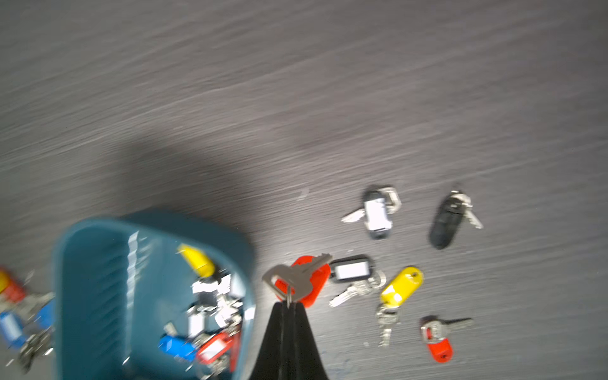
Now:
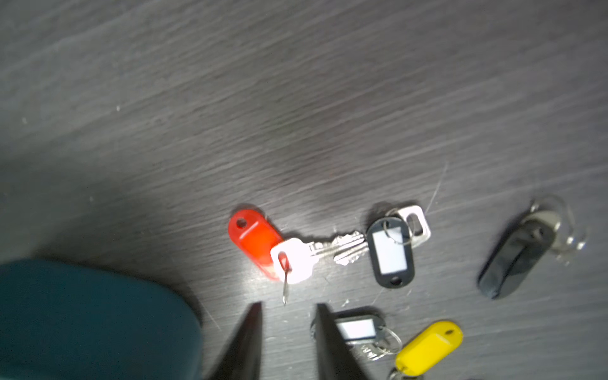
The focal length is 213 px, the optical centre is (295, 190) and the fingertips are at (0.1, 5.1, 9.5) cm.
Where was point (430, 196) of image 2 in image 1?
[399, 182]
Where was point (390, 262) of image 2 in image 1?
[377, 221]
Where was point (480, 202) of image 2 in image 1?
[426, 187]
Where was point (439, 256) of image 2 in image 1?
[405, 220]
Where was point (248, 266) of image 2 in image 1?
[291, 223]
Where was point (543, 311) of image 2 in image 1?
[469, 261]
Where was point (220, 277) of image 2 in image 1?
[272, 229]
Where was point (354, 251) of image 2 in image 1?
[355, 215]
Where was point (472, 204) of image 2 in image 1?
[422, 188]
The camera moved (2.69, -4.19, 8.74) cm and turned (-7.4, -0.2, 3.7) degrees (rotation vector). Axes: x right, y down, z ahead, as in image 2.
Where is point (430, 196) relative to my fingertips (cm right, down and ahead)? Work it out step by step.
Same point in image 1: (399, 182)
Lens distortion: small
Without the rotation = (399, 182) rotated by (7.4, 0.2, -3.7) degrees = (400, 147)
Parallax in y = 147 − 196 = -49 px
Pixels from centre = 147 − 190 = -43 px
Depth = (focal length × move down − pixels from centre × move ahead) ÷ parallax = (213 × (-4.19) − (-43) × 8.74) ÷ (-49) = (-892.47 − (-375.82)) ÷ (-49) = -516.65 ÷ (-49) = 10.5 cm
Right of the camera = (x − centre x) × depth ÷ focal length = (430 − 295) × 10.5 ÷ 213 = 6.7 cm
Down from the camera = (y − centre y) × depth ÷ focal length = (196 − 190) × 10.5 ÷ 213 = 0.3 cm
Offset = (right, down, depth) − fingertips = (6.7, 0.3, 10.5) − (0.1, 5.1, 9.5) = (6.6, -4.8, 1.0) cm
Between the fingers? no
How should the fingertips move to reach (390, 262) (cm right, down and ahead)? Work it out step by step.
Same point in image 1: (377, 221)
Lens distortion: small
Without the rotation = (377, 221) rotated by (7.4, 0.2, -3.7) degrees = (378, 188)
Parallax in y = 188 − 262 = -74 px
Pixels from centre = 188 − 190 = -2 px
Depth = (focal length × move down − pixels from centre × move ahead) ÷ parallax = (213 × (-4.19) − (-2) × 8.74) ÷ (-74) = (-892.47 − (-17.48)) ÷ (-74) = -874.99 ÷ (-74) = 11.8 cm
Right of the camera ≈ 5.3 cm
Down from the camera ≈ 3.7 cm
Offset = (right, down, depth) − fingertips = (5.3, 3.7, 11.8) − (0.1, 5.1, 9.5) = (5.2, -1.4, 2.3) cm
Between the fingers? no
